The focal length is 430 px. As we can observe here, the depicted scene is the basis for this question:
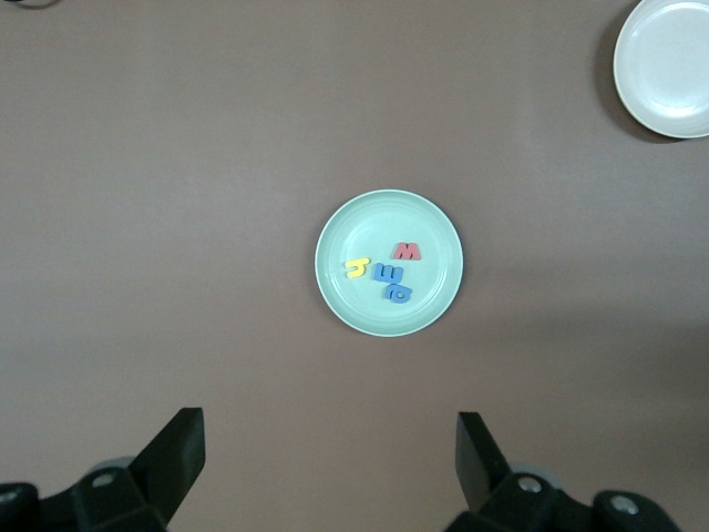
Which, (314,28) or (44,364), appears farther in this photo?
(44,364)

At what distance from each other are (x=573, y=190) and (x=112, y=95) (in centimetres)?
66.1

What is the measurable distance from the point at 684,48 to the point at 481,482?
68.3 cm

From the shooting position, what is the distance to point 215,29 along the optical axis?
23.29 inches

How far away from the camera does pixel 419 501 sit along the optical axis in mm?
637

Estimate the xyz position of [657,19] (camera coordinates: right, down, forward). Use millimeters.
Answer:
(389, -326, 554)

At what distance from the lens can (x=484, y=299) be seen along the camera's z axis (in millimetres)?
606

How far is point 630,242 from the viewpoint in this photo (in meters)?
0.59

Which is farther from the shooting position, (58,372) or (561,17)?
(58,372)

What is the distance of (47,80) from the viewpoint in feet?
2.00

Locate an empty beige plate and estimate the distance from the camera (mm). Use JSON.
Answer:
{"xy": [665, 67], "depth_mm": 561}

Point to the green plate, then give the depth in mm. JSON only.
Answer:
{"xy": [365, 227], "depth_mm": 598}

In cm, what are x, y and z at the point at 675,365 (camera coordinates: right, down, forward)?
(45.1, 13.4, 60.4)

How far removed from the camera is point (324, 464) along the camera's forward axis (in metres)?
0.64

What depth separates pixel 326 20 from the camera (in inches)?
22.97

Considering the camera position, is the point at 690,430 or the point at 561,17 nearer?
the point at 561,17

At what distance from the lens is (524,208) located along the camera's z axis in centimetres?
59.3

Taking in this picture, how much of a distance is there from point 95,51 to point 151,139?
14.4cm

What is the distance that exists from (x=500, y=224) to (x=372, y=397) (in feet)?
1.01
